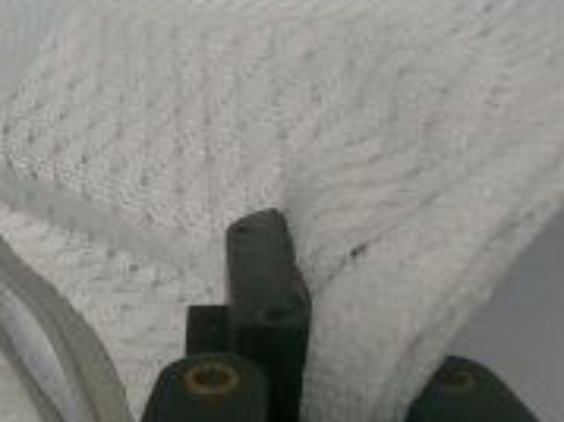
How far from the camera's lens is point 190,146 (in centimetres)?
15.7

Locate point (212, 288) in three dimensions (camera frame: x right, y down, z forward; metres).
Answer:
(-0.015, 0.016, 0.141)

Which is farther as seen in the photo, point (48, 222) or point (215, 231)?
point (48, 222)

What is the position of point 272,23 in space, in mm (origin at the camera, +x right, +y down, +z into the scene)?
(-3, -44, 162)

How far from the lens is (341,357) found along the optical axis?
0.078m

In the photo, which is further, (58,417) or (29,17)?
(29,17)

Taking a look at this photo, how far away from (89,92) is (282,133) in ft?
0.190

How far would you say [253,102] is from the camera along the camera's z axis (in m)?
0.153

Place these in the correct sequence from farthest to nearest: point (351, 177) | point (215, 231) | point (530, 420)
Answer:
point (215, 231)
point (351, 177)
point (530, 420)

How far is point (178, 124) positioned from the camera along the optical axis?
16.1 cm

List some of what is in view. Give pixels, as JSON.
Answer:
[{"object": "mesh bag", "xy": [382, 89]}]

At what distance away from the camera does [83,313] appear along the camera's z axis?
0.508ft

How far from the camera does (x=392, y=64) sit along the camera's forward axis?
135mm

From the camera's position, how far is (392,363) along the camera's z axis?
0.073 meters

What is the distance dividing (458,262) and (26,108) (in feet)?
0.431

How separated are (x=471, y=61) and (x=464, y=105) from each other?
1.4 cm

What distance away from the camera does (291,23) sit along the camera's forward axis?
159 mm

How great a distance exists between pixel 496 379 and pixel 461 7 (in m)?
0.088
